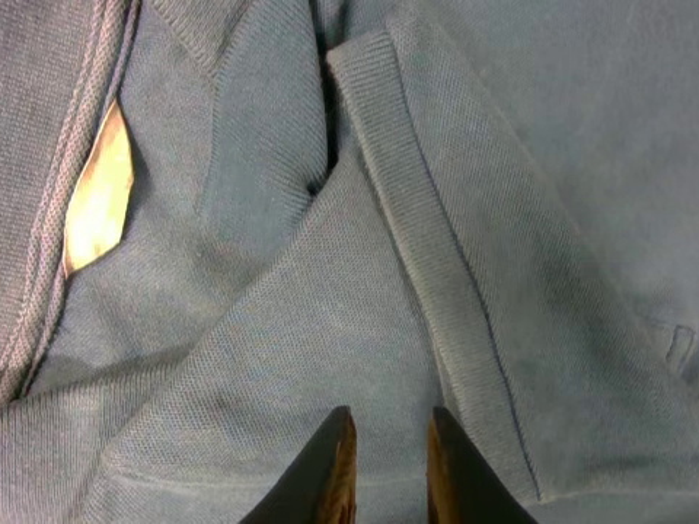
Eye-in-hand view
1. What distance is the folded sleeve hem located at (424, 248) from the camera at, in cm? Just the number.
14.9
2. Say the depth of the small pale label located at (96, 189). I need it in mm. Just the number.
133
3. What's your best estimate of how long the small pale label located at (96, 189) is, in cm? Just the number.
4.8
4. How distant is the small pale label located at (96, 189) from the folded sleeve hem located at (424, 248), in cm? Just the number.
9.6
